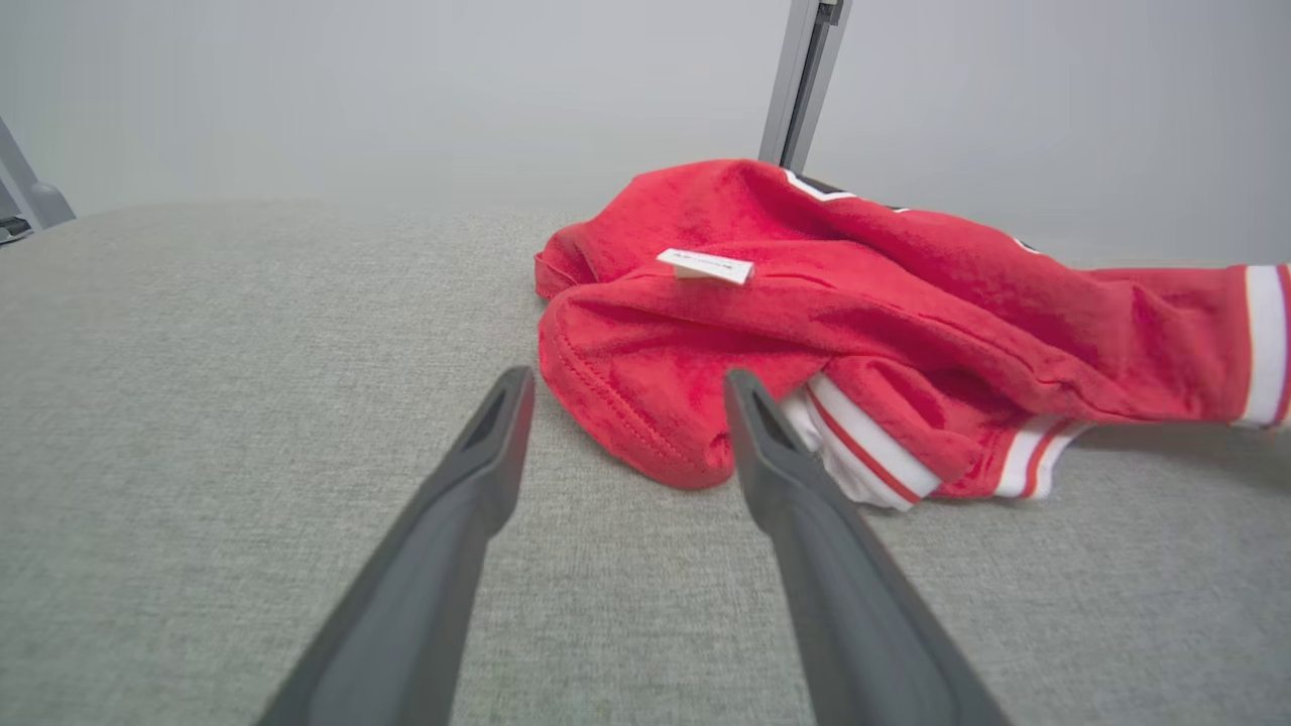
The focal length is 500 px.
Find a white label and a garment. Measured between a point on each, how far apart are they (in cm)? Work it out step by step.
White label: pixel (692, 263), depth ~ 15.7 cm
Garment: pixel (943, 351), depth ~ 16.5 cm
Gap across the image ~ 9.0 cm
Depth gap = 16.5 - 15.7 = 0.8 cm
Straight-line distance = sqrt(gap across the image**2 + depth gap**2) = sqrt(9.0**2 + 0.8**2) = 9.0 cm
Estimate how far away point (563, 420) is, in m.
0.187
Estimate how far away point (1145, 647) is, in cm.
13.6
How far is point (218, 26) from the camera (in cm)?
52.6
